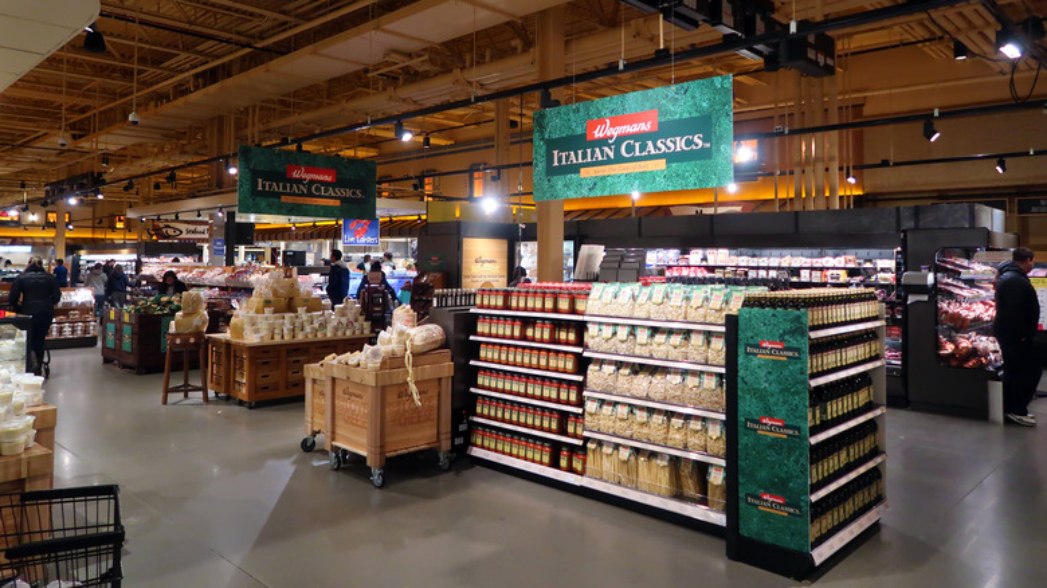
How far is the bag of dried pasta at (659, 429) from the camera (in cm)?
455.5
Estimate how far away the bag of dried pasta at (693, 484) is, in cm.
446.1
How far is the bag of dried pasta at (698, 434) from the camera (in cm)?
437.5
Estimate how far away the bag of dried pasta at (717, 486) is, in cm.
428.5
